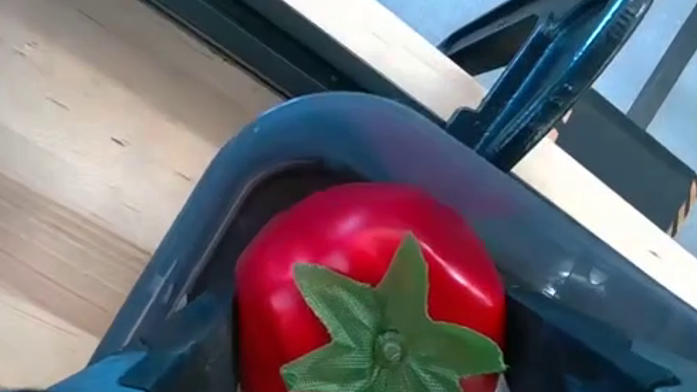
Along the camera's viewing axis, the spot at pixel (246, 344) is 0.09 meters out.
A straight line from the spot at pixel (115, 183) to the spot at pixel (402, 206) would be 0.10 meters long.
In camera coordinates, the spot at pixel (652, 129) has a depth of 1.19 meters.
From the lens, the spot at pixel (663, 378) is about 0.06 meters away.
The spot at pixel (469, 364) lies at roughly 0.09 meters from the camera.
